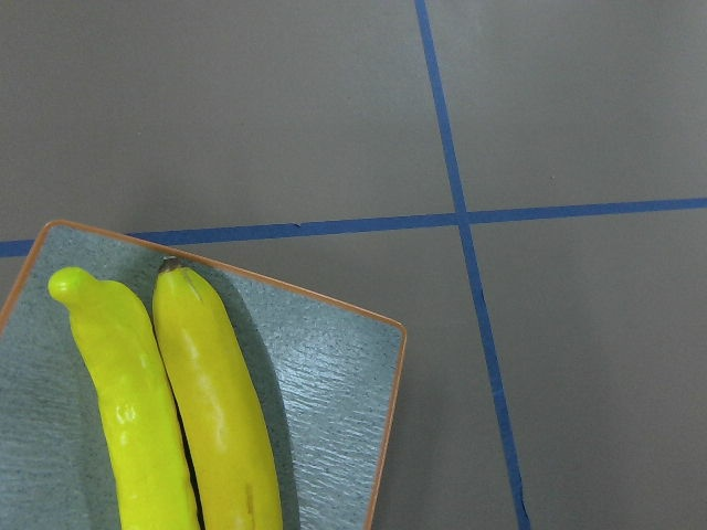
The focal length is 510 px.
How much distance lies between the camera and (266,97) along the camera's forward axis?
387 mm

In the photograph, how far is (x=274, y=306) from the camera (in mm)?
298

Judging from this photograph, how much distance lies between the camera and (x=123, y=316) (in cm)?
24.1

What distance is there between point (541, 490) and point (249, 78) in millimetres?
380

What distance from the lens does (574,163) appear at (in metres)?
0.46

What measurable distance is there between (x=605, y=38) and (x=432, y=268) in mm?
319

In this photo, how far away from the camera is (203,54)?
0.38 m

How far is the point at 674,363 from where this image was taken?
447 mm

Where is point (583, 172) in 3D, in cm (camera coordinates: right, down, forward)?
(20.8, -8.5, 46.3)

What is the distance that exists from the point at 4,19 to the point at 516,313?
425 mm

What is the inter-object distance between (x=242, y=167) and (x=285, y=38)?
116 mm

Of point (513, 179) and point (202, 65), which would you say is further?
point (513, 179)

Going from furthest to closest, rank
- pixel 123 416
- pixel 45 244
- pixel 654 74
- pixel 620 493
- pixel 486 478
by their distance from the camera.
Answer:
pixel 654 74 > pixel 620 493 > pixel 486 478 > pixel 45 244 > pixel 123 416

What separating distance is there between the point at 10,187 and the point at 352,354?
0.787ft

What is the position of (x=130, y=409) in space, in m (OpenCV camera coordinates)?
(-0.106, 0.068, 0.244)

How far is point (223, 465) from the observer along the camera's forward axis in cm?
25.1

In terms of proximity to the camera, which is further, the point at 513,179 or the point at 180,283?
the point at 513,179

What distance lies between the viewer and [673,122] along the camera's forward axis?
1.680ft

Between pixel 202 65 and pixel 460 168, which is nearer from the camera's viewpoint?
pixel 202 65

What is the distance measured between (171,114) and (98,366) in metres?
0.20

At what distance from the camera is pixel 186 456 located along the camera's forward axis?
10.11 inches

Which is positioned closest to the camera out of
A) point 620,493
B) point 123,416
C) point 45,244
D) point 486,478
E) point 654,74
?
point 123,416

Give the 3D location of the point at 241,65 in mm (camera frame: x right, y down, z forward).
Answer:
(-85, -152, 387)
